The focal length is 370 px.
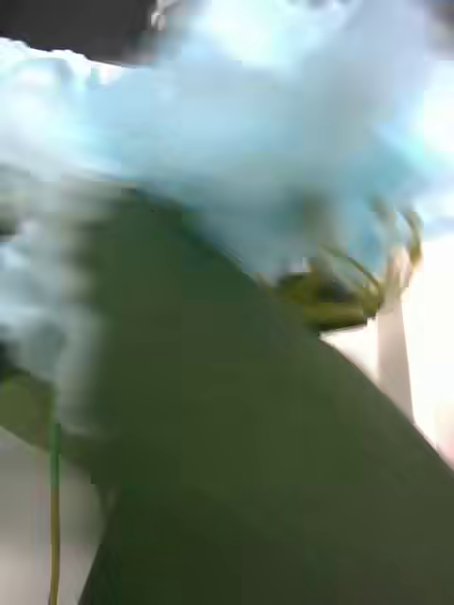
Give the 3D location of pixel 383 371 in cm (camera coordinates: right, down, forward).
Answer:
(10.5, 4.6, 24.6)

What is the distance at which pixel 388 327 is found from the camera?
0.25 m

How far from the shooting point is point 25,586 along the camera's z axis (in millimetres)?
187

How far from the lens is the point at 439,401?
0.25 meters

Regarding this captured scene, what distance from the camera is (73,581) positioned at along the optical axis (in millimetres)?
190

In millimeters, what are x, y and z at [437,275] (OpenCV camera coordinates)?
(169, -22, 293)

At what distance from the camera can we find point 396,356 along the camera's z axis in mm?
236

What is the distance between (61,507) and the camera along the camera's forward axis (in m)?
0.20

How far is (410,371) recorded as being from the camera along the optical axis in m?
0.22

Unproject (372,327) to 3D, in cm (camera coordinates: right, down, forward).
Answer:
(10.5, 1.8, 26.4)

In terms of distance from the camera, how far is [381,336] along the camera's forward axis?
255 mm

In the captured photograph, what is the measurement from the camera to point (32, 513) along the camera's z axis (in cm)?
19.8
